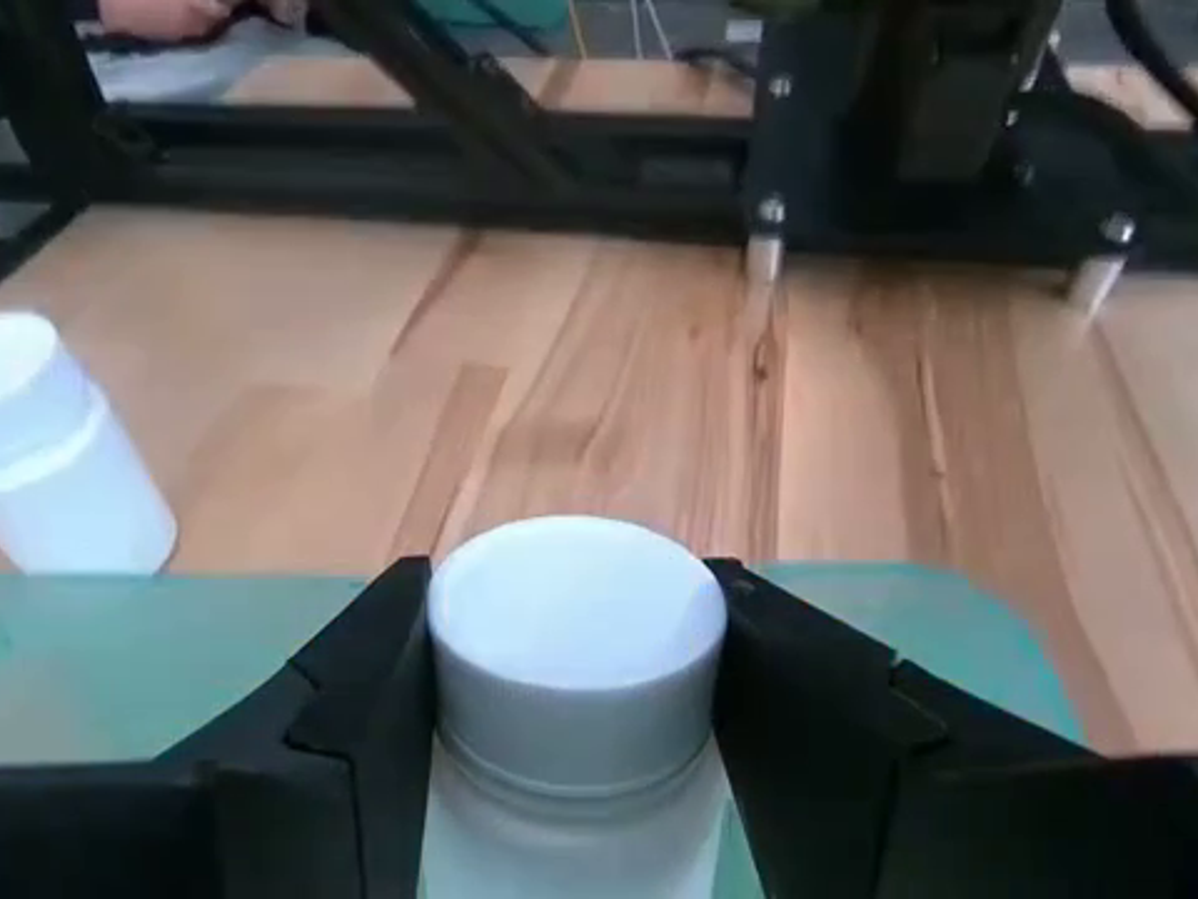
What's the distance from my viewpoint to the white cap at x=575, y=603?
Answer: Close to 0.091 m.
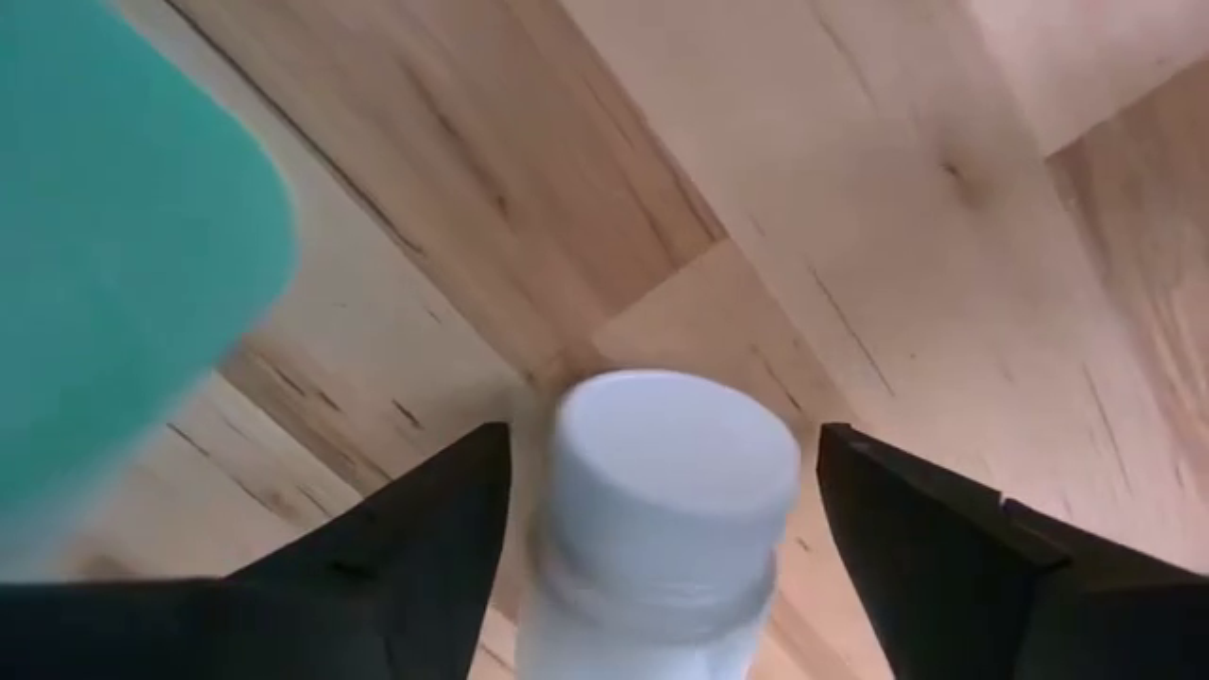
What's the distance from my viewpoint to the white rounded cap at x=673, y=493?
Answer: Close to 0.097 m.
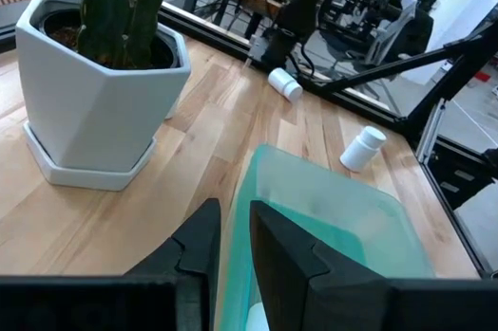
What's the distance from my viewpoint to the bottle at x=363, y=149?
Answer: Close to 0.483 m.
